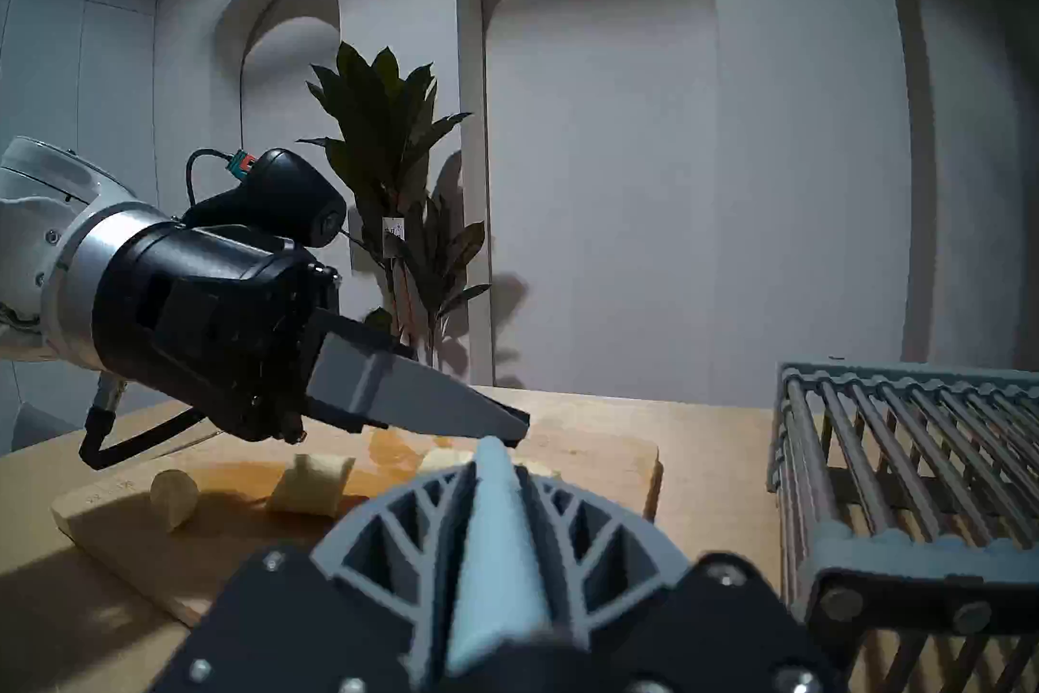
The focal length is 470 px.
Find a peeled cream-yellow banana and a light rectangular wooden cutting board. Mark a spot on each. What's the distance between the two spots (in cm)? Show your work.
Peeled cream-yellow banana: at (309, 484), depth ≈ 25.7 cm
Light rectangular wooden cutting board: at (114, 527), depth ≈ 24.2 cm
Gap in the image plane ≈ 12.6 cm
Depth gap = 25.7 - 24.2 = 1.5 cm
Distance = √(gap in the image plane² + depth gap²) = √(12.6² + 1.5²) = 12.7 cm
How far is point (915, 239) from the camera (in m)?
1.20
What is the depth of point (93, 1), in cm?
160.5
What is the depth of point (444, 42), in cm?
145.2
